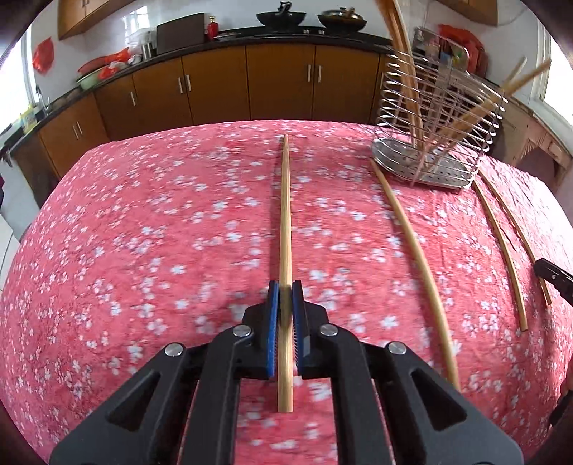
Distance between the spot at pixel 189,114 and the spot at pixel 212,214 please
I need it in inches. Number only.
53.3

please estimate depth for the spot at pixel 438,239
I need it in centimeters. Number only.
15.6

